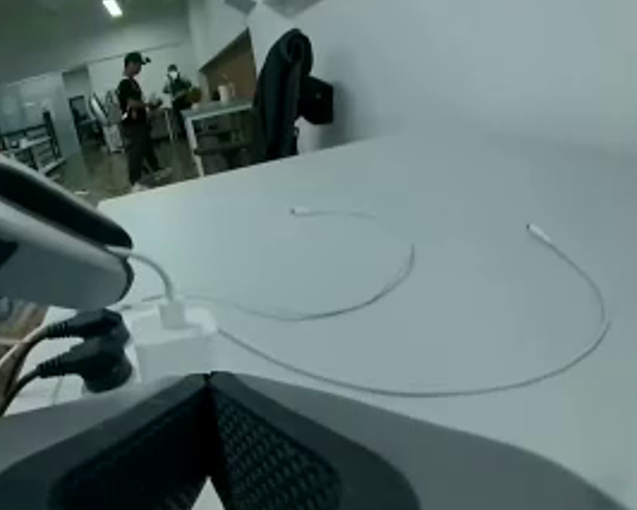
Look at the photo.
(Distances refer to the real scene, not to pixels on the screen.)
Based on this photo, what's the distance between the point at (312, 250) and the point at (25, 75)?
592 centimetres
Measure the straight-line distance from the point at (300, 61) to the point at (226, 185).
117 centimetres
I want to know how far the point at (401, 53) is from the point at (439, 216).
118 centimetres
